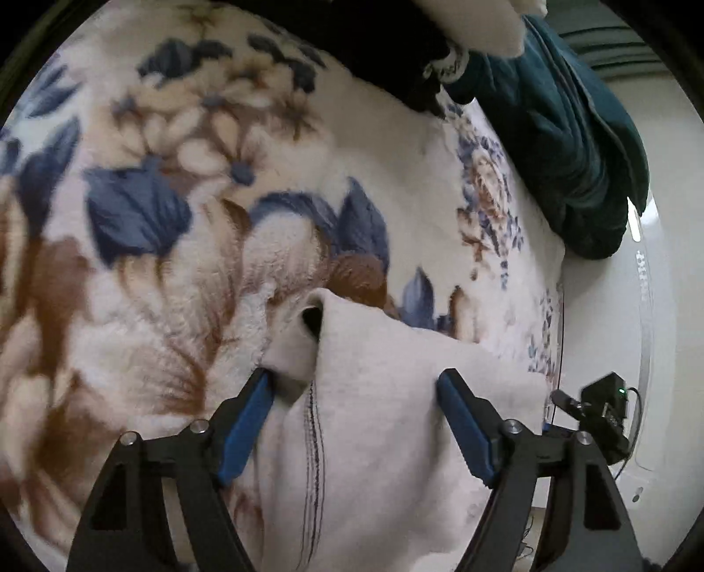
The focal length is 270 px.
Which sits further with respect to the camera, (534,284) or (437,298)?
(534,284)

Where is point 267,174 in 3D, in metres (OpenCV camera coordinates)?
(-0.037, -0.053, 0.105)

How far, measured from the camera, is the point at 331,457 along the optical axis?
0.087 m

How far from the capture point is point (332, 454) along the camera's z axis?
0.289 ft

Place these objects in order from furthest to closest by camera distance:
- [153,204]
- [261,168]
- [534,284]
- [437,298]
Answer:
1. [534,284]
2. [437,298]
3. [261,168]
4. [153,204]

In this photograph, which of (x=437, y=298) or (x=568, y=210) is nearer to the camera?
(x=437, y=298)

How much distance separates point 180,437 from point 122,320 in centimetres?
4.3

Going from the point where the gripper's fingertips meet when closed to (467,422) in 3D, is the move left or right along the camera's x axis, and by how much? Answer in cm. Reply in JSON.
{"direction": "right", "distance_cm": 4.2}

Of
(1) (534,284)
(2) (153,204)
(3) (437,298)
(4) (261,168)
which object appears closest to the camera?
(2) (153,204)

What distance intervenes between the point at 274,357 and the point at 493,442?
3.34 inches

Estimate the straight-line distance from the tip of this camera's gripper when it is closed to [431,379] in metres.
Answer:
0.039

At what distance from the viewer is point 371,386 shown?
0.103 meters

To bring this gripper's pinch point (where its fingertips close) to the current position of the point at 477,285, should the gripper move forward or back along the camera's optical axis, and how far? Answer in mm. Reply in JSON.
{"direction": "forward", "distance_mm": 92}

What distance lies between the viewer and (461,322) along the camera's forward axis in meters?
0.201

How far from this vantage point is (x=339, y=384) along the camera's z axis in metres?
0.096

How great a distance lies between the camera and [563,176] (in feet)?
1.004

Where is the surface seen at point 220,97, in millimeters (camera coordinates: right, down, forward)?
(-61, -91, 88)

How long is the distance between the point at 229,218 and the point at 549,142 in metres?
0.414

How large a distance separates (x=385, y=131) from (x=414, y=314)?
124 millimetres

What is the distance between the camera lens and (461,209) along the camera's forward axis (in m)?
0.213

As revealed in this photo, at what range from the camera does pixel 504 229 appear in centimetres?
27.7

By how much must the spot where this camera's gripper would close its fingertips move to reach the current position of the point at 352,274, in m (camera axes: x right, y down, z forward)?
(0.000, -0.046, 0.006)

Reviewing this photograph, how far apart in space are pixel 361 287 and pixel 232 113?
0.356 feet

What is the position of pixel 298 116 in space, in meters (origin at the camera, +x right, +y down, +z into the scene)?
(-0.028, -0.092, 0.115)

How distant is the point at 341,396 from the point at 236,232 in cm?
7.4

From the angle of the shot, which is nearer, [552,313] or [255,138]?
[255,138]

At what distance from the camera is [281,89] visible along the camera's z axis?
0.108 meters
